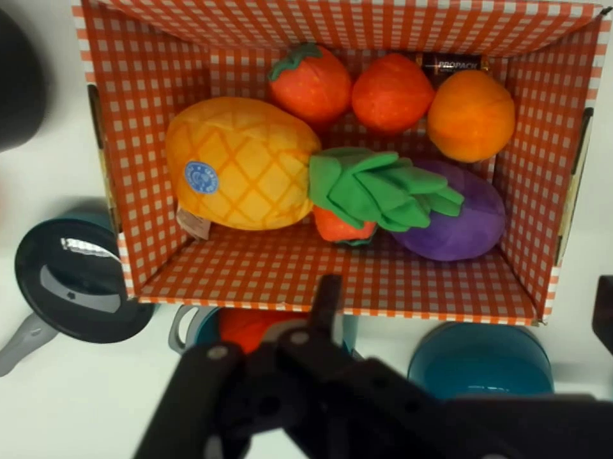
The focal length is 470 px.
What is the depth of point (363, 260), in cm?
32.7
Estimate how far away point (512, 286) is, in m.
0.307
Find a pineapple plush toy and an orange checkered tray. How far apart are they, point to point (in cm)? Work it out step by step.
Pineapple plush toy: at (244, 162), depth ≈ 26.4 cm
Orange checkered tray: at (376, 285), depth ≈ 30.6 cm
Offset in the image plane ≈ 10.5 cm
Depth offset = 30.6 - 26.4 = 4.2 cm
Straight-line distance = √(offset in the image plane² + depth offset²) = √(10.5² + 4.2²) = 11.3 cm
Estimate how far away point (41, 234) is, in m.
0.359
